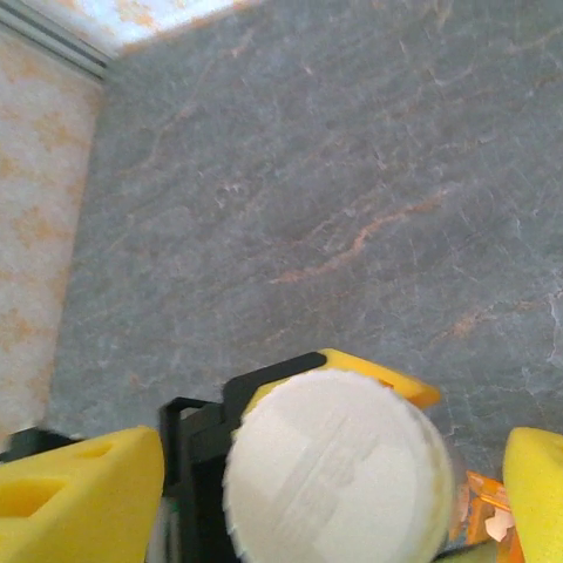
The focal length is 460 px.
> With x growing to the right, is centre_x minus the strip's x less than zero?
Yes
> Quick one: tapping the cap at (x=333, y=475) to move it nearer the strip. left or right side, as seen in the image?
Left
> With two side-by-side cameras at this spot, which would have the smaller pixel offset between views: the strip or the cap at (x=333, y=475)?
The strip
